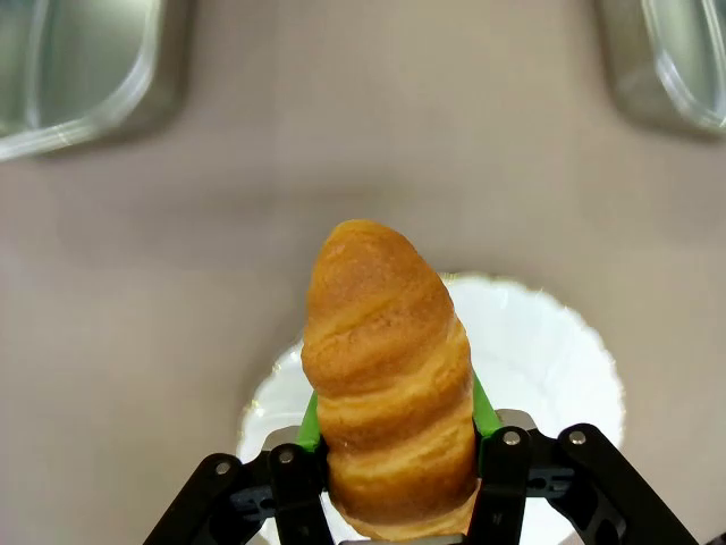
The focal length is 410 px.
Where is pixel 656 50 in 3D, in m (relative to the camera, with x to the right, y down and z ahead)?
(0.134, -0.104, 0.132)

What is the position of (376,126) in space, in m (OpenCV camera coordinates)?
(0.006, -0.070, 0.181)

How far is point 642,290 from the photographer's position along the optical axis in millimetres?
204

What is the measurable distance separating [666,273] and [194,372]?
278mm

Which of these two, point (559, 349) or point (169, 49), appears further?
point (559, 349)

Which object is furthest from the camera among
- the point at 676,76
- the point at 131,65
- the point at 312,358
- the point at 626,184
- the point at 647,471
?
the point at 647,471

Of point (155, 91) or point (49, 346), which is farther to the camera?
point (49, 346)

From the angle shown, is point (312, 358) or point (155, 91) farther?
point (155, 91)

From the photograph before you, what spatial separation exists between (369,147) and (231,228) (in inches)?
2.95

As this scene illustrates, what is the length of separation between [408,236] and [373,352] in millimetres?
99

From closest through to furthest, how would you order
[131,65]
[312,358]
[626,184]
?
[312,358] → [131,65] → [626,184]

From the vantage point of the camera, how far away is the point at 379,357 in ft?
0.336

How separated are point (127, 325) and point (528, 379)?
0.213 metres

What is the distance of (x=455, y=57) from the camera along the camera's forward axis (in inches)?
6.91

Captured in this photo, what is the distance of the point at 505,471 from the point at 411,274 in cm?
5.5

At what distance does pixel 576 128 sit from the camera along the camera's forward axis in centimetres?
18.5

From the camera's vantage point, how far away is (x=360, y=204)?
188 mm

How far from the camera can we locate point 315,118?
7.06 inches

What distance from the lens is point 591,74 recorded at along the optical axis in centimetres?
17.9

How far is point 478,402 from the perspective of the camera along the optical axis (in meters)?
0.117

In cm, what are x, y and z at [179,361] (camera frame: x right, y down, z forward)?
(-9.6, 4.4, 19.9)

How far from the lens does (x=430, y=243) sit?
0.193 metres

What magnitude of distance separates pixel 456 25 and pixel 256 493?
0.687 ft
